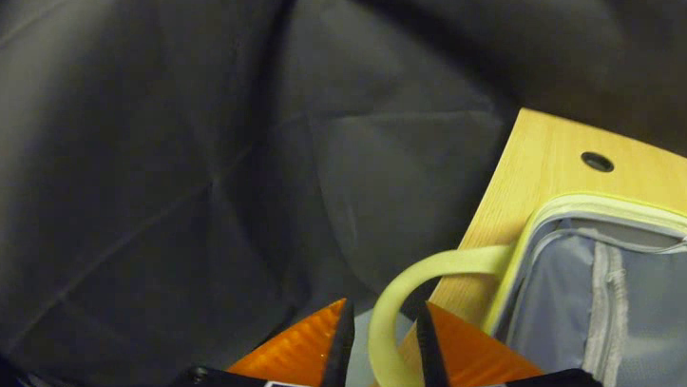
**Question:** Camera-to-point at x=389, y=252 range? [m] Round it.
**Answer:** 0.78 m

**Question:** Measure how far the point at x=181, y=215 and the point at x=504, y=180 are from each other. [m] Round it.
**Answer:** 0.49 m

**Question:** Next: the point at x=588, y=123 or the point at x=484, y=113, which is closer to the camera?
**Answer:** the point at x=588, y=123

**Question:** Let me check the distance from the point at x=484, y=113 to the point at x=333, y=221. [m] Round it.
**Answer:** 0.43 m

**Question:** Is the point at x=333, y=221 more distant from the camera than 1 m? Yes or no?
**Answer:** no

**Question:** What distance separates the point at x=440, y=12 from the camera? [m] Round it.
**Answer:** 0.41 m

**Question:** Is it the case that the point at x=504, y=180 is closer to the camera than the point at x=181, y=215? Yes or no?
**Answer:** yes

